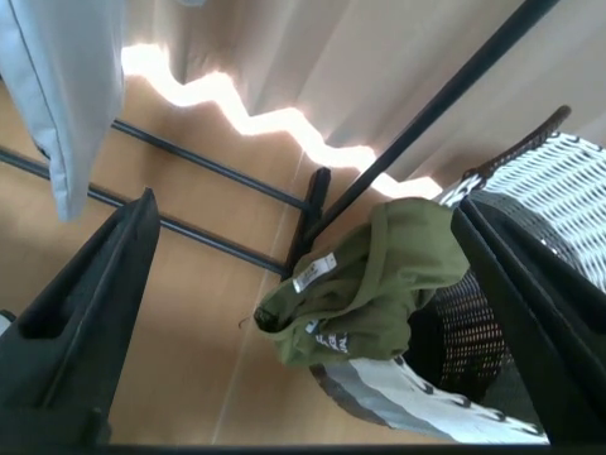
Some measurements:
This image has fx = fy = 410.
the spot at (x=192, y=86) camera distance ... 82.2 cm.
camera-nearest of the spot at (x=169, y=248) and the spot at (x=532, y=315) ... The spot at (x=532, y=315).
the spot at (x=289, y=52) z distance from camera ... 75.6 cm.
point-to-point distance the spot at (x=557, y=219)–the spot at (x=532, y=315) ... 62.3 cm.
